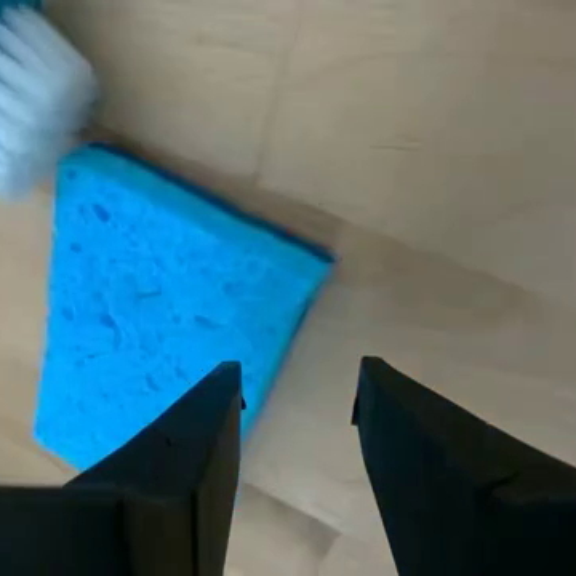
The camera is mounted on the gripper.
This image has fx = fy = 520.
The in-plane displacement between the gripper axis and the blue sponge at [186, 285] amounts to 2.3 centimetres left and 1.6 centimetres up.
